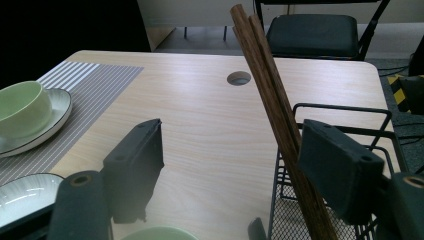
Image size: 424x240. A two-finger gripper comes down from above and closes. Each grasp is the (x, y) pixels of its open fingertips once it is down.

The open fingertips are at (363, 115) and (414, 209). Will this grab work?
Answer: Yes

